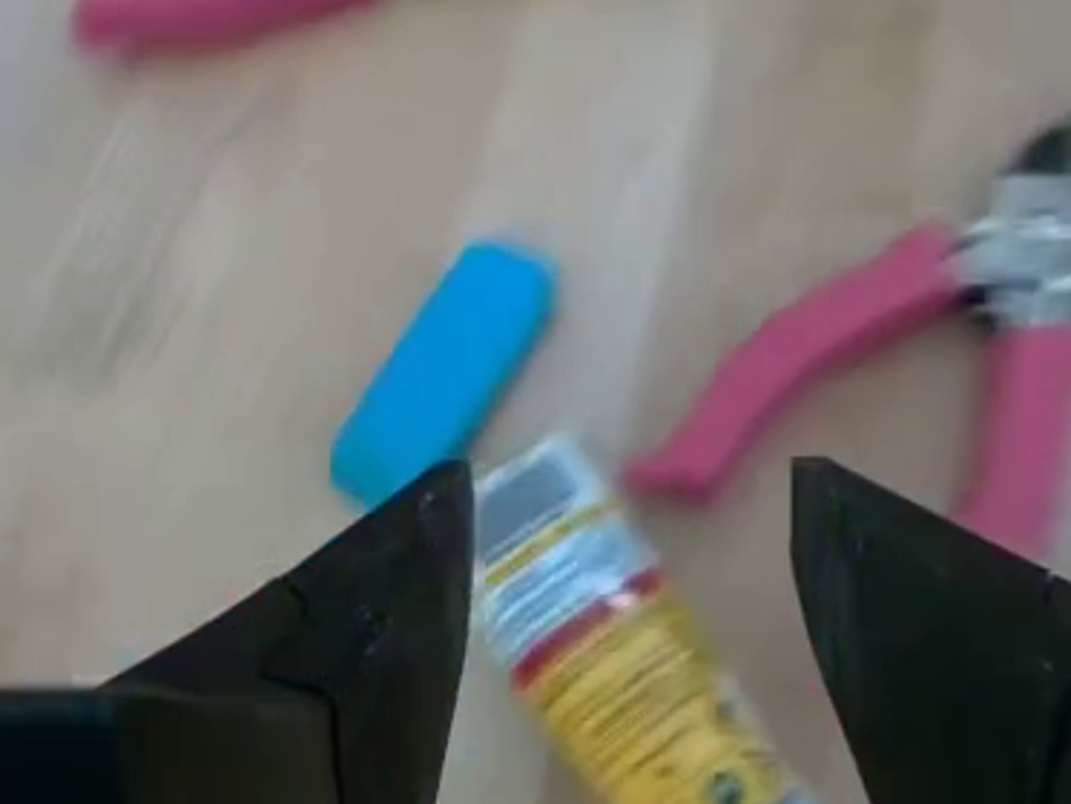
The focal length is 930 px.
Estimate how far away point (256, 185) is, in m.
0.209
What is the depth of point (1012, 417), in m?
0.158
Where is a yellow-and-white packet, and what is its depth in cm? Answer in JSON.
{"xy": [624, 661], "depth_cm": 14.1}
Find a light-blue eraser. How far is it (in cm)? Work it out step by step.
Position in the image: (446, 363)
Opposite edges: (361, 507), (526, 248)
Size in pixels = √((526 - 361)² + (507 - 248)²) = 307 px
Real size ≈ 5.8 cm
Distance from the camera = focal length · real size / size in pixels = 930 · 5.8 / 307 = 17.6 cm
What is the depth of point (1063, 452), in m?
0.153
